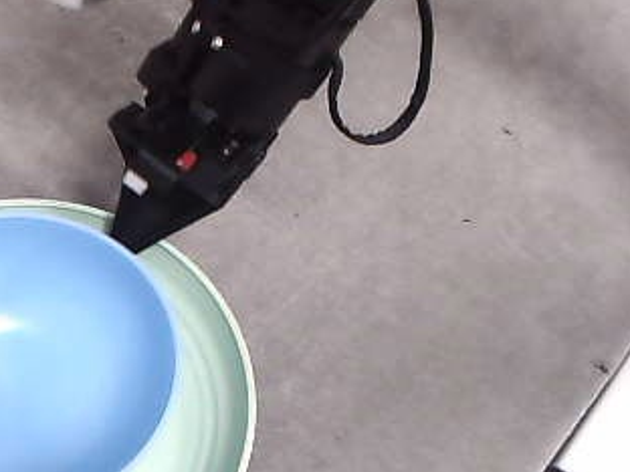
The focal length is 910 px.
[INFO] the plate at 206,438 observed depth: 15.5 in
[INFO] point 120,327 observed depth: 15.9 in
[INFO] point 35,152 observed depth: 19.1 in
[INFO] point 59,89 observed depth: 20.2 in
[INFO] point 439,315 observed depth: 19.1 in
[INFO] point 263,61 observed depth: 13.7 in
